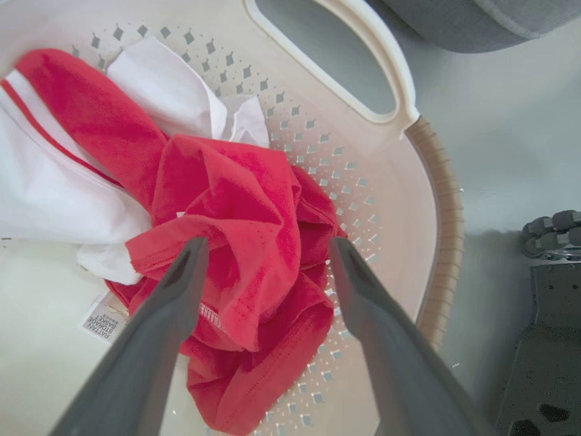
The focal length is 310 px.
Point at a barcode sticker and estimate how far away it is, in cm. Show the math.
Location: (105, 321)
Edges: (95, 336), (118, 300)
Size in the image = √((118 − 95)² + (336 − 300)²) = 43 px
Physical size ≈ 2.9 cm
Depth = focal length × physical size ÷ size in the image = 310 × 2.9 ÷ 43 = 20.9 cm
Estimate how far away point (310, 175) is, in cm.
19.4
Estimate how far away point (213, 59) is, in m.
0.167
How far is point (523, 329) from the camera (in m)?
0.384
